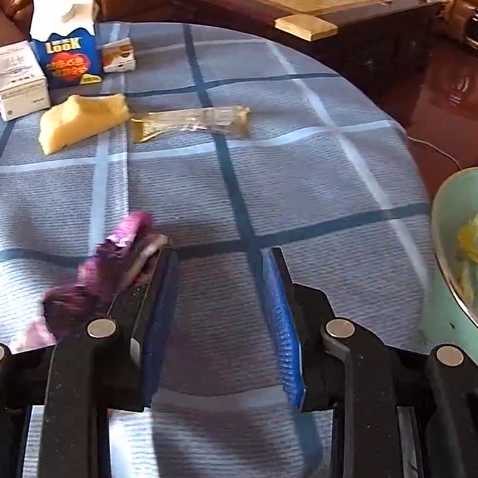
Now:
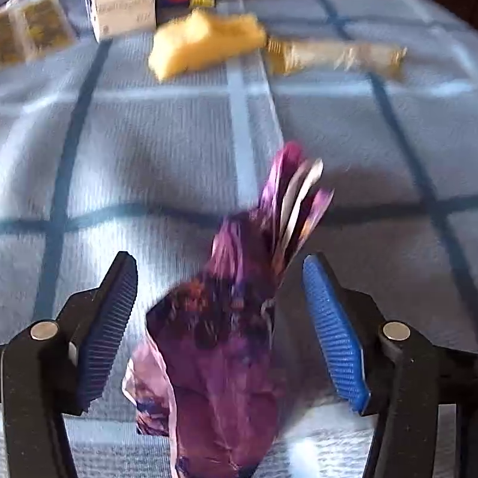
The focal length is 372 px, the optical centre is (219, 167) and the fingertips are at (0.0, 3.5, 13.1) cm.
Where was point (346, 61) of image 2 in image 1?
[192, 126]
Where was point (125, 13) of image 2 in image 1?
[23, 97]
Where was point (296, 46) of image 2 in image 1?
[154, 116]
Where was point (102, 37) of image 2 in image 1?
[7, 118]
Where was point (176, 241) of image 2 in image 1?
[45, 277]
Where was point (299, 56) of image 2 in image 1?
[155, 125]
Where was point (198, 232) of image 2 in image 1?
[60, 270]
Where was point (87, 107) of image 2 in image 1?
out of view
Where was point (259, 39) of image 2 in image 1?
[122, 115]
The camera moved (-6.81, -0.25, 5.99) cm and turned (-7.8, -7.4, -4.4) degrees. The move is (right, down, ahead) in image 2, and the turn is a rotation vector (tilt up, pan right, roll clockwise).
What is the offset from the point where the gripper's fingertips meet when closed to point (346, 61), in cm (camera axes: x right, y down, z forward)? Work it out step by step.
In image 1: (192, 126)
Lens distortion: too large to triangulate
Depth ≈ 25.2 cm
Right of the camera ≈ 9.3 cm
Down from the camera ≈ -7.7 cm
Offset = (right, down, depth) - fingertips = (9.3, -7.7, 25.2) - (0.0, 3.5, 13.1) = (9.3, -11.2, 12.1) cm
Would the fingertips close on that exact spot? no
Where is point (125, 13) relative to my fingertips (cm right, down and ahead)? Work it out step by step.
In image 1: (23, 97)
Lens distortion: too large to triangulate
Depth ≈ 28.7 cm
Right of the camera ≈ -7.9 cm
Down from the camera ≈ -13.0 cm
Offset = (right, down, depth) - fingertips = (-7.9, -13.0, 28.7) - (0.0, 3.5, 13.1) = (-7.9, -16.5, 15.6) cm
Would the fingertips close on that exact spot? no
